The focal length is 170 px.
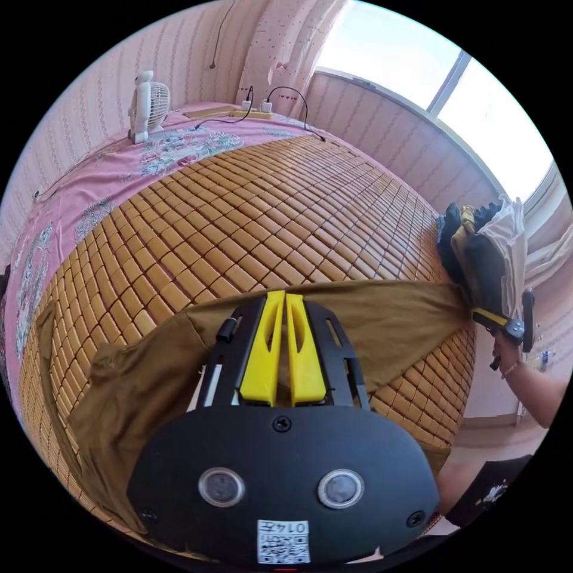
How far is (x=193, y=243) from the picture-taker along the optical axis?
206 millimetres

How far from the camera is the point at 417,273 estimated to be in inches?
11.63

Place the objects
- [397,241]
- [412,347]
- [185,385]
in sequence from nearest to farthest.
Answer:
[185,385], [412,347], [397,241]

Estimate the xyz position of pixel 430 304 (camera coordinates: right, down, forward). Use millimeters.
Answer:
(281, 23, 259)

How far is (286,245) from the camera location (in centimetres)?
23.9

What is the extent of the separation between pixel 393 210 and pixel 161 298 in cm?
55.2

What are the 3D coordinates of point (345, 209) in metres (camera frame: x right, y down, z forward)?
(0.121, -0.174, 0.316)

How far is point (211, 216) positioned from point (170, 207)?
0.09 metres

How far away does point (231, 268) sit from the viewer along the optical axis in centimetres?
20.5

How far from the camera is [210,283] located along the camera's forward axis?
7.53 inches

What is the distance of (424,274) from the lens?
11.90 inches

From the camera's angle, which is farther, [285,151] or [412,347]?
[285,151]

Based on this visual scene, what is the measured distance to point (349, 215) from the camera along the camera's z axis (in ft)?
1.02

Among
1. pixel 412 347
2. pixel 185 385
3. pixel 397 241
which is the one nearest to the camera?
pixel 185 385

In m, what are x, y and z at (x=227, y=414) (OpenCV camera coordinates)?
(-0.021, 0.042, 0.047)

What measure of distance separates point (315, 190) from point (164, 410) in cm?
44.4

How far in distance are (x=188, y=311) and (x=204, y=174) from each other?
293 millimetres

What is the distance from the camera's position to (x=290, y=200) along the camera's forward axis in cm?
28.6

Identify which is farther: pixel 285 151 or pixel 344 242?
pixel 285 151

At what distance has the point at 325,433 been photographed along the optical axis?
0.04m

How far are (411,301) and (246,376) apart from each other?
0.993 feet

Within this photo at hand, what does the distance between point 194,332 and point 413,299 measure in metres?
0.34
